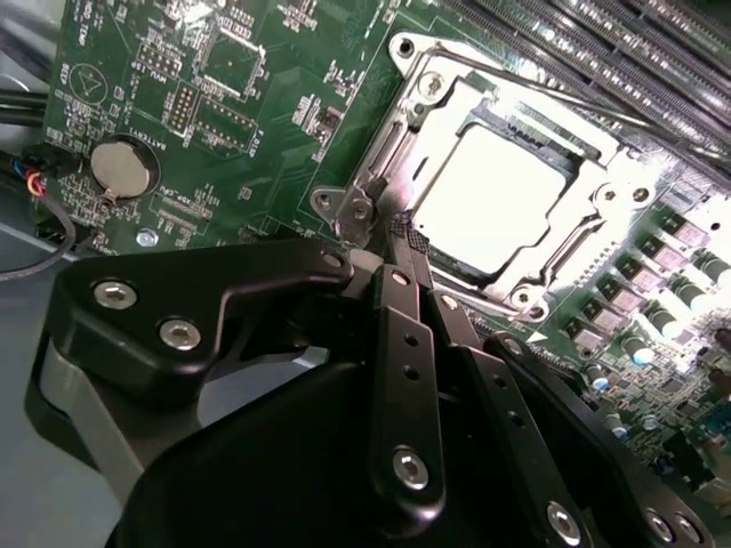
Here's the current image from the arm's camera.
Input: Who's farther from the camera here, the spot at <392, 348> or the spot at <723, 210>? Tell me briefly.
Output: Looks like the spot at <723, 210>.
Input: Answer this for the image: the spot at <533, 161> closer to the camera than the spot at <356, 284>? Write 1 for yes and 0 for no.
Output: 0
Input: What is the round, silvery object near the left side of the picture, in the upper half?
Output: It is a coin cell battery.
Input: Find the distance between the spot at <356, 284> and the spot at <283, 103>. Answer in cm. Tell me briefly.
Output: Just about 6.8 cm.
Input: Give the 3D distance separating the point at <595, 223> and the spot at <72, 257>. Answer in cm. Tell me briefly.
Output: It's about 19.1 cm.
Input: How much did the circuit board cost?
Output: Can't tell from the photo.
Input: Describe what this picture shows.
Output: A black robotic gripper reaches toward the metal-framed CPU socket of a green computer motherboard lying on a grey surface.
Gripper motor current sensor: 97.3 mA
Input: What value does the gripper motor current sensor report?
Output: The gripper motor current sensor reports 97.3 mA.
